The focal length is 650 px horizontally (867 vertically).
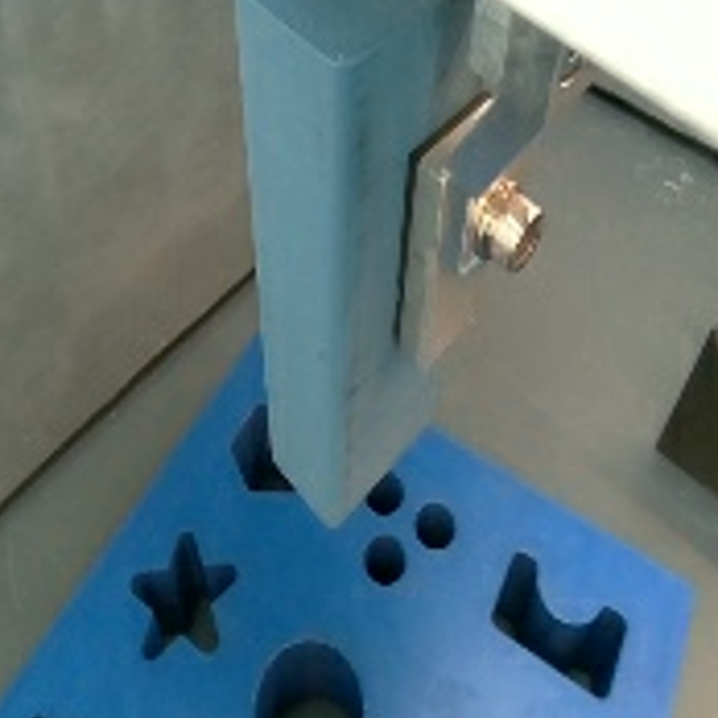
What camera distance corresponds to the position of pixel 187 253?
16.08 inches

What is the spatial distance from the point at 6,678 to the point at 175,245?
0.207m

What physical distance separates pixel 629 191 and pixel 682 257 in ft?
0.195

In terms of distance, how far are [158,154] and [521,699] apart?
12.16 inches

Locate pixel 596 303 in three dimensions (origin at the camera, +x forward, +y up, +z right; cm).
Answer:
(43.6, 2.7, 15.7)

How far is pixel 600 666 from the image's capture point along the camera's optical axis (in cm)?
28.2

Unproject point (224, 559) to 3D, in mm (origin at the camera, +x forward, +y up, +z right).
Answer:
(278, -66, -59)

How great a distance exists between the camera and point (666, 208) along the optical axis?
488 mm

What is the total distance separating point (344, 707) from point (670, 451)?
0.713 ft

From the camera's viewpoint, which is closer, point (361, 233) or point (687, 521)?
point (361, 233)

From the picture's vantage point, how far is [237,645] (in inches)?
10.16

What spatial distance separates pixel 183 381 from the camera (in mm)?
394

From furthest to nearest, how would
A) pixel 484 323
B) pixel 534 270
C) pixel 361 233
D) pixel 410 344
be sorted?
pixel 534 270, pixel 484 323, pixel 410 344, pixel 361 233

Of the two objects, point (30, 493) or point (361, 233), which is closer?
point (361, 233)

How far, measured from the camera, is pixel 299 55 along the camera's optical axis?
4.21 inches

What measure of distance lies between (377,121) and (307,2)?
1.9cm

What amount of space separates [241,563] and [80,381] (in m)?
0.153

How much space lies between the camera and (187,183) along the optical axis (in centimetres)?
41.0

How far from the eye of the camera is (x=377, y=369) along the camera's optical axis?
0.149 m

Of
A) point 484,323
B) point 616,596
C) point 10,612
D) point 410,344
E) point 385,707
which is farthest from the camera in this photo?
point 484,323

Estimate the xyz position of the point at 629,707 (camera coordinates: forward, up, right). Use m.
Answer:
(0.249, -0.102, 0.106)

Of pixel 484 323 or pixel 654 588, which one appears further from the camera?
pixel 484 323

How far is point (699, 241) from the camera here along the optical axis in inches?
18.47
